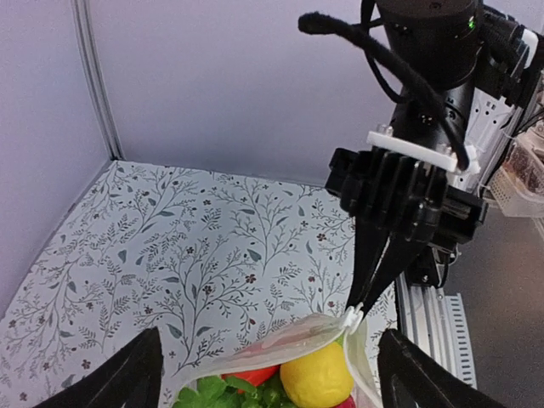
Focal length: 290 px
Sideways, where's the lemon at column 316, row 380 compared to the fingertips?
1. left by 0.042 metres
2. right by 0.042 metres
2
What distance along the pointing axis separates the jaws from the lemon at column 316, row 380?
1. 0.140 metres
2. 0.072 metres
2
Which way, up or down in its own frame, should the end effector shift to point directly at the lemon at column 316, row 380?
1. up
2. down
2
